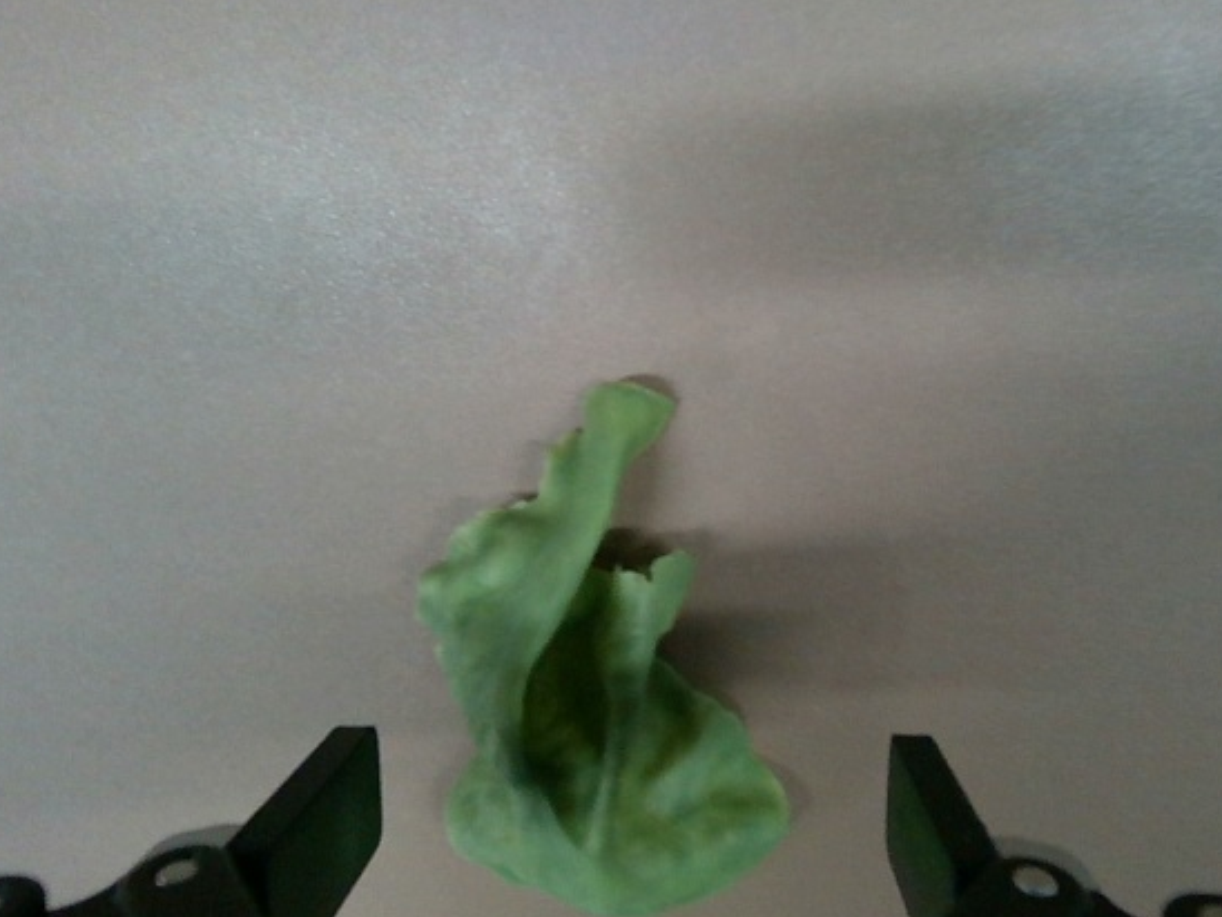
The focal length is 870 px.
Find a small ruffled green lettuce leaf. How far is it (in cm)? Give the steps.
Pixel: (616, 790)
Edges: (526, 501), (645, 913)
Size in the image = √((645 − 526)² + (913 − 501)²) = 429 px
Physical size ≈ 8.7 cm
Distance from the camera = focal length × physical size ÷ size in the image = 870 × 8.7 ÷ 429 = 17.6 cm
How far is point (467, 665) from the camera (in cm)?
16.3
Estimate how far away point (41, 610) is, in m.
0.199
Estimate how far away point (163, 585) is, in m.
0.196
